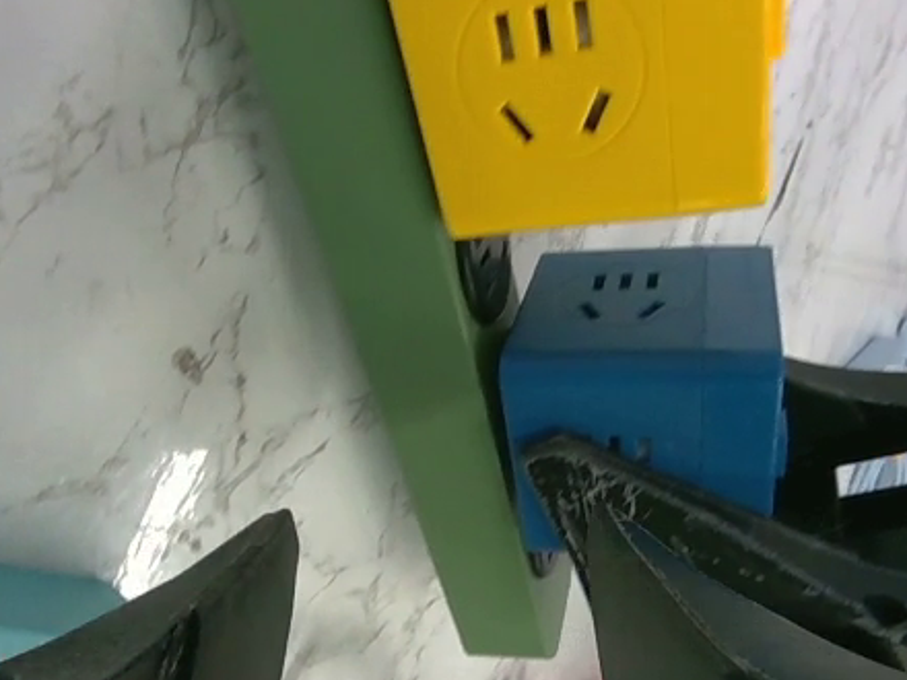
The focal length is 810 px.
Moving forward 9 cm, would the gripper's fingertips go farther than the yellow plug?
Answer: Yep
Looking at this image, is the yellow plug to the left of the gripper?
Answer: Nope
